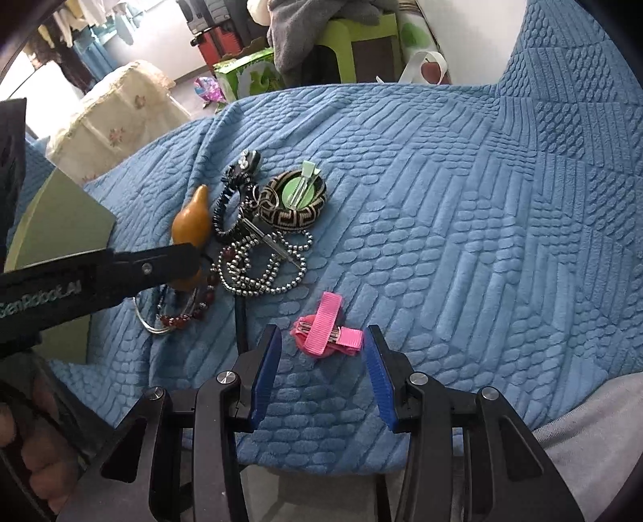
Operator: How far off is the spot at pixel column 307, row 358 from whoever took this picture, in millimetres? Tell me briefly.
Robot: The range from the camera to the spot at pixel column 307, row 358 is 132 millimetres.
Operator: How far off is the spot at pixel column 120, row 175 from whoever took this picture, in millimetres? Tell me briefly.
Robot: The range from the camera to the spot at pixel column 120, row 175 is 267 millimetres.
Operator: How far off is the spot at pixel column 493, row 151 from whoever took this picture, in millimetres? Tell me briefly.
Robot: The range from the camera to the spot at pixel column 493, row 151 is 173 millimetres.
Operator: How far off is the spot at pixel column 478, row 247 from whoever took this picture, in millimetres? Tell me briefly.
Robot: The range from the camera to the spot at pixel column 478, row 247 is 142 millimetres.
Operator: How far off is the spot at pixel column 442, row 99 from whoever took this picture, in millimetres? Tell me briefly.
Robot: The range from the camera to the spot at pixel column 442, row 99 is 206 millimetres.
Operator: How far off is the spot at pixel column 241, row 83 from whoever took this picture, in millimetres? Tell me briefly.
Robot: The range from the camera to the spot at pixel column 241, row 83 is 544 millimetres.
